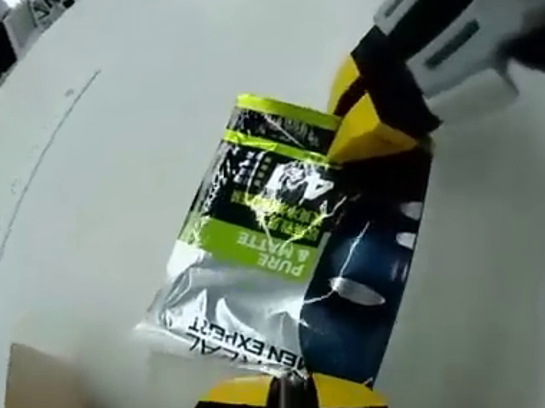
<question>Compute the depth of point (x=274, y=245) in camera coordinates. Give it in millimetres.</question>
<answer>About 146 mm.</answer>
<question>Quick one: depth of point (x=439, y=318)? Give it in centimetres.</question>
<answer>About 12 cm.</answer>
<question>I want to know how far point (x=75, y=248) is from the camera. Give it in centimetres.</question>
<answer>About 19 cm.</answer>
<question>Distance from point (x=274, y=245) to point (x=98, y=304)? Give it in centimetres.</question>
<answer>About 12 cm.</answer>
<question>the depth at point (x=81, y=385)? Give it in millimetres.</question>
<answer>About 142 mm.</answer>
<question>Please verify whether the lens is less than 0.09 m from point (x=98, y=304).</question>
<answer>Nope.</answer>
